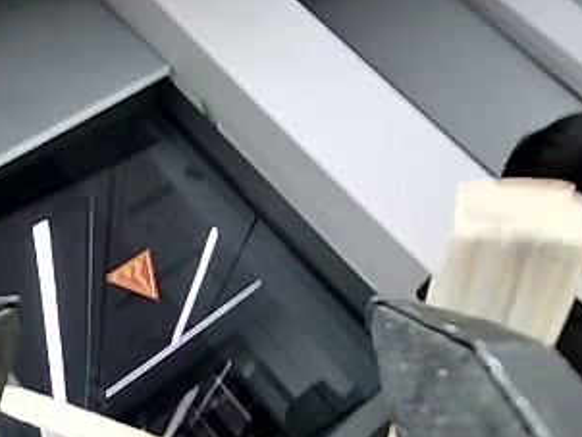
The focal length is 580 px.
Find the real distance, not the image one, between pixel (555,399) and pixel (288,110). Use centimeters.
Around 193.5 centimeters.
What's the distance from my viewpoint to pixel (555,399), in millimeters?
About 67 millimeters from the camera.
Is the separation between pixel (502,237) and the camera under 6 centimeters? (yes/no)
No.
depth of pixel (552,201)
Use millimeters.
Depth: 111 millimeters.
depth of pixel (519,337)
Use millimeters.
I'd say 78 millimeters.
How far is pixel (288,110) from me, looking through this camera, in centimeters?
Around 196.7 centimeters.
